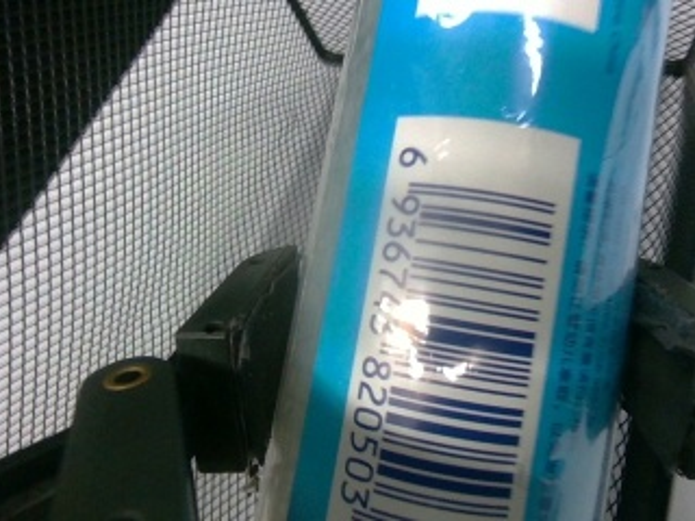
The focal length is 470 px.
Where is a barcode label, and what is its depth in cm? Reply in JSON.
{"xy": [452, 348], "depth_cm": 5.4}
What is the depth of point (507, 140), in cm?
5.5
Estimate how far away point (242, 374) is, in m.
0.069
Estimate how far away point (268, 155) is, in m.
0.235
